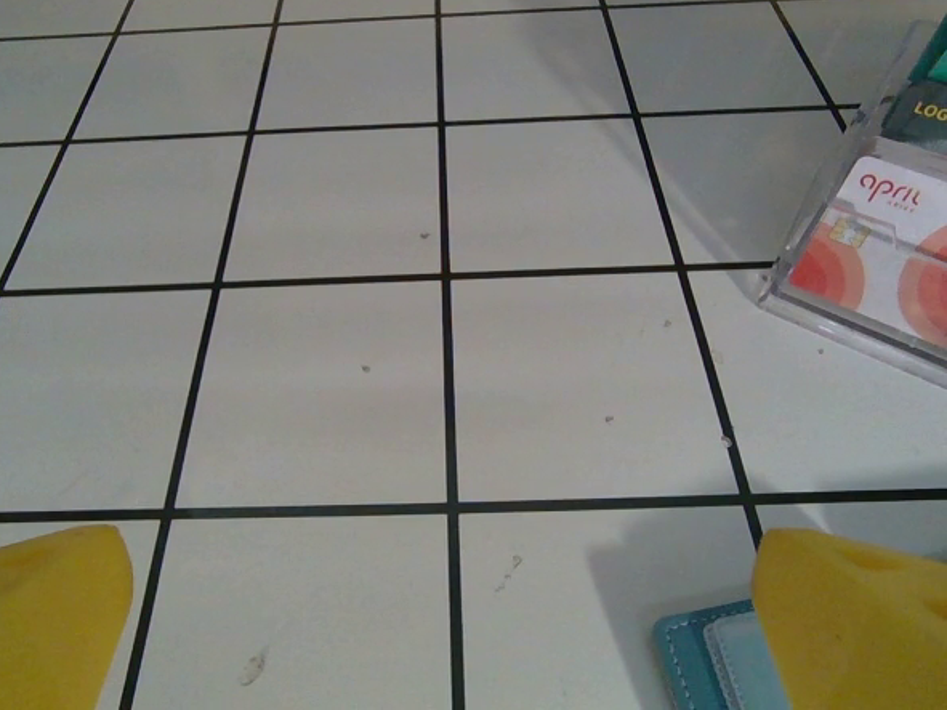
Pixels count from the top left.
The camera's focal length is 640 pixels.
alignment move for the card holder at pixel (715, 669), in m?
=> Aligning the claw with the card holder at pixel (715, 669) in the tool frame takes 0.082 m right and 0.099 m down.
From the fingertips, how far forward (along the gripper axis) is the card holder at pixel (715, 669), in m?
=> Looking down the gripper's axis, the fingertips are behind the card holder at pixel (715, 669) by 0.053 m.
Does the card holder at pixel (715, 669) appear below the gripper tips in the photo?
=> Yes.
